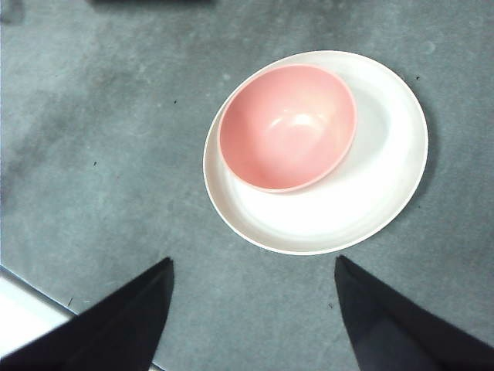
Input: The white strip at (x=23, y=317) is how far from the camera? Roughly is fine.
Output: approx. 37 centimeters
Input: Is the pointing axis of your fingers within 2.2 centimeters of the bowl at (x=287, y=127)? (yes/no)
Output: no
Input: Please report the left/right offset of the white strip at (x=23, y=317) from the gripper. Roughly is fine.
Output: 24 centimeters to the left
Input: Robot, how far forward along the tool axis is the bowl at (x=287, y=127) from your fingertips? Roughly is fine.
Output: approx. 25 centimeters
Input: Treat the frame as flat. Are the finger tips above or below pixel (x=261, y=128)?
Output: below
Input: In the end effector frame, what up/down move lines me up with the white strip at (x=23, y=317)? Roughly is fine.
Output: 19 centimeters down
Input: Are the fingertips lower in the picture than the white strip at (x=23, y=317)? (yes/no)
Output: no
